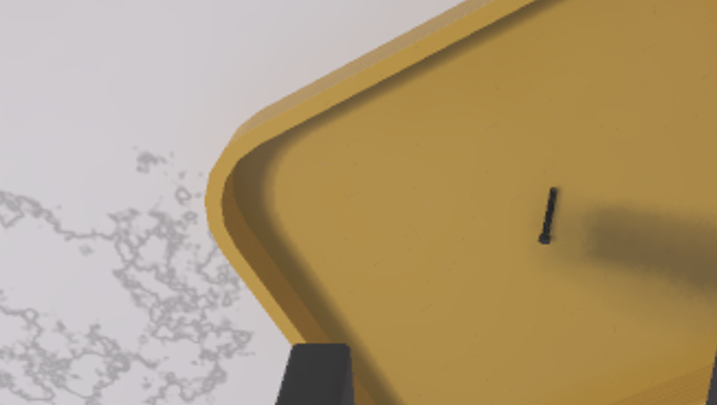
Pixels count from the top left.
From the lens, the tray at (x=469, y=179) is about 0.26 m away.
The straight-line distance between the spot at pixel (x=471, y=274) and the bolt at (x=548, y=216) is 0.04 m.
The camera sees the bolt at (x=548, y=216) at a depth of 0.26 m.
